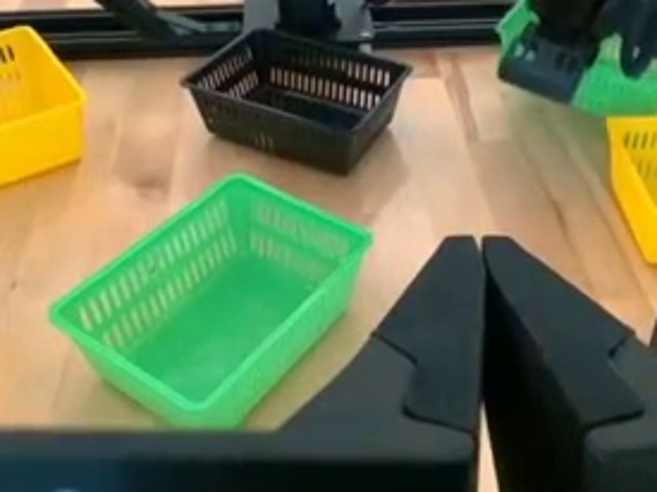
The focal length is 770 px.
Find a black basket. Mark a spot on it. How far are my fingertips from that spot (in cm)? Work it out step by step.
Where the fingertips would meet: pixel (463, 285), depth ≈ 10.9 cm
Black basket: pixel (297, 89), depth ≈ 67.8 cm
Ahead = object depth - fingertip depth = 67.8 - 10.9 = 56.9 cm
Right of the fingertips ≈ -9.1 cm
Down from the fingertips ≈ -7.5 cm
Total distance = sqrt(ahead^2 + right^2 + down^2) = sqrt(56.9^2 + (-9.1)^2 + (-7.5)^2) = 58.1 cm
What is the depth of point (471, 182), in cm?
60.4
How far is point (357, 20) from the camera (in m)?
0.751
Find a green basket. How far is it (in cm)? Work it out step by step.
Position in the image: (197, 318)
Edge pixels: (157, 229), (295, 362)
Span in the image = sqrt((295 - 157)^2 + (362 - 229)^2) = 192 px
Real span ≈ 11.6 cm
Depth = focal length * real span / span in the image = 770 * 11.6 / 192 = 46.5 cm
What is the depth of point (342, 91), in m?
0.658
